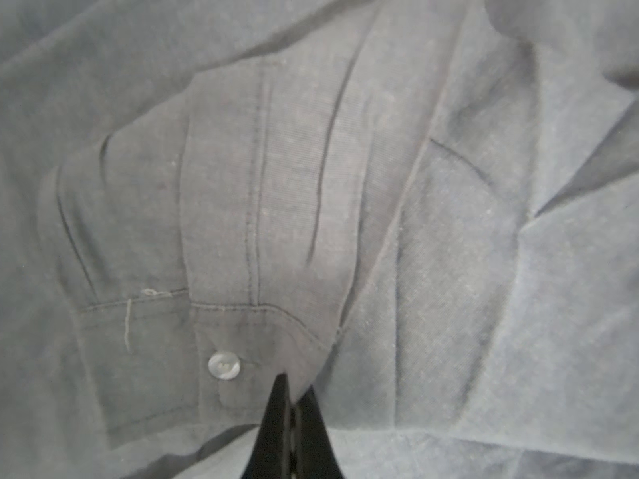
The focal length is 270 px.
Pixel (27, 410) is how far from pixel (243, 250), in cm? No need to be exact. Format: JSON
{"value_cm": 12}
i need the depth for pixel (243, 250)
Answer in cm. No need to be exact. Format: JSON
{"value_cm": 9}
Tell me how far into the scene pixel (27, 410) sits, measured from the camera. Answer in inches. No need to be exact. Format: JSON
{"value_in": 4}
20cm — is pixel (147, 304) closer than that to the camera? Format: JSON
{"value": true}
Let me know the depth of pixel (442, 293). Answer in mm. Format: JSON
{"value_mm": 97}
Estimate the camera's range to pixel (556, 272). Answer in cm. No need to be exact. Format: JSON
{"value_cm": 10}
